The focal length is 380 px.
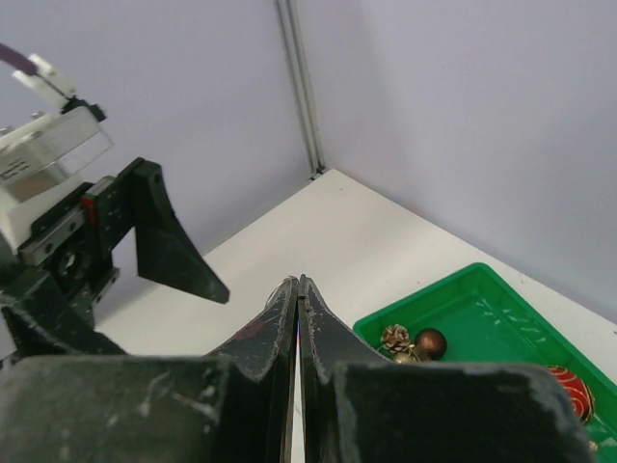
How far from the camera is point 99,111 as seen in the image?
7.74 inches

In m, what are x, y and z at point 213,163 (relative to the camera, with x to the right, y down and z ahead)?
(-0.206, -0.154, 0.819)

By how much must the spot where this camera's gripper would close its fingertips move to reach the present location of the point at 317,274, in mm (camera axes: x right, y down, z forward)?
(22, 56, 583)

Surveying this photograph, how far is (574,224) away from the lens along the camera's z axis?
0.536 metres

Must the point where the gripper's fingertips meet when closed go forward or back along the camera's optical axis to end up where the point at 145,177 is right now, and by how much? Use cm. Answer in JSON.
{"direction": "forward", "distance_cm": 10.8}

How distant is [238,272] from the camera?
2.533 ft

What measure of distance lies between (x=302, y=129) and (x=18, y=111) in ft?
1.834

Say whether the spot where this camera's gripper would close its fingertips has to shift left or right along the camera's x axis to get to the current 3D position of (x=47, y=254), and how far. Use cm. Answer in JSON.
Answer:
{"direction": "left", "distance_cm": 13.7}

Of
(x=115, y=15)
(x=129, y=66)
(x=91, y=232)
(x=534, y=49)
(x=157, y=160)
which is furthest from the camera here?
(x=157, y=160)

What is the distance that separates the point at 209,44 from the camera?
687mm

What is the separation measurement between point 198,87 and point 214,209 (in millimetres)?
277

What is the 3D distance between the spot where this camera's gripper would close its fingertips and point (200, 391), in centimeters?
11.7

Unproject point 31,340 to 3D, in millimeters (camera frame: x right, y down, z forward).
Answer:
(-136, 52, 183)

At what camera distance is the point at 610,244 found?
511 millimetres

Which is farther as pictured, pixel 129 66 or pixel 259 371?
pixel 129 66

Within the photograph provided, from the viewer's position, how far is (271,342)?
0.084 metres

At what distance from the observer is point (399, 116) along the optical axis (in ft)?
2.248

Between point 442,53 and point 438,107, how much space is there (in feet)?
0.279

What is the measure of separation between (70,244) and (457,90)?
0.546m

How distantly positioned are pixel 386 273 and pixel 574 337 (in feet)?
0.999

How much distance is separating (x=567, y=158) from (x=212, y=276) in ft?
1.567

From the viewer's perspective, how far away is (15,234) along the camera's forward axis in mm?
186

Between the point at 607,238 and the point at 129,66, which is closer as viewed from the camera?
the point at 607,238

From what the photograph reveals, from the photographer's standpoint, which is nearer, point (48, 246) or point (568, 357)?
point (48, 246)

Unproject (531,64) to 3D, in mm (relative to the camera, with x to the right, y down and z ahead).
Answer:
(277, -211, 463)

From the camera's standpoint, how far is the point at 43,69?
0.179 metres

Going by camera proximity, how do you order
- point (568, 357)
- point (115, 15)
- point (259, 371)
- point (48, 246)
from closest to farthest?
point (259, 371), point (48, 246), point (568, 357), point (115, 15)
